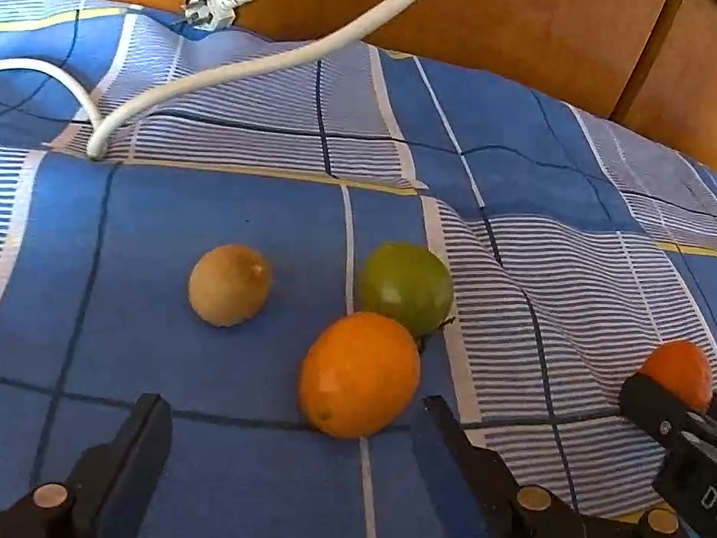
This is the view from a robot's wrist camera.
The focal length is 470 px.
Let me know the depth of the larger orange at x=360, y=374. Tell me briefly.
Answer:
Around 13 cm.
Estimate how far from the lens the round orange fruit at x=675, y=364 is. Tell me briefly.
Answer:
About 14 cm from the camera.
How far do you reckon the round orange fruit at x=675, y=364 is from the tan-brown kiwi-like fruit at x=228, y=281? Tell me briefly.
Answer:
Straight line: 18 cm.
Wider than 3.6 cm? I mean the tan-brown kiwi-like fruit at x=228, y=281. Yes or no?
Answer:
No
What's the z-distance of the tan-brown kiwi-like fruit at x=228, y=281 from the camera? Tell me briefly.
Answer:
Roughly 15 cm.
